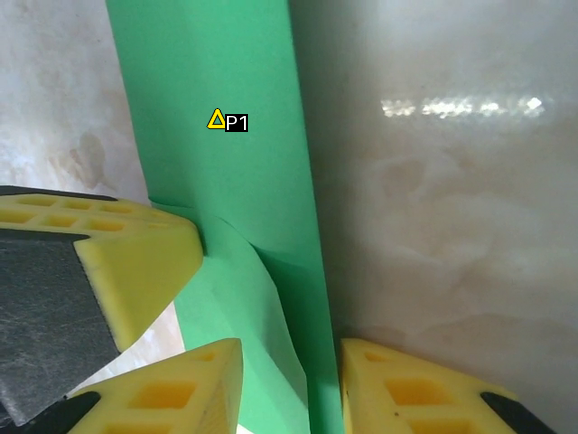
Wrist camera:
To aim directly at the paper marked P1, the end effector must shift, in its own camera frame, up.
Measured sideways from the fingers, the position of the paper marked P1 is 0.8 inches to the left.
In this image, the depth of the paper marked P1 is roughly 3.9 inches.
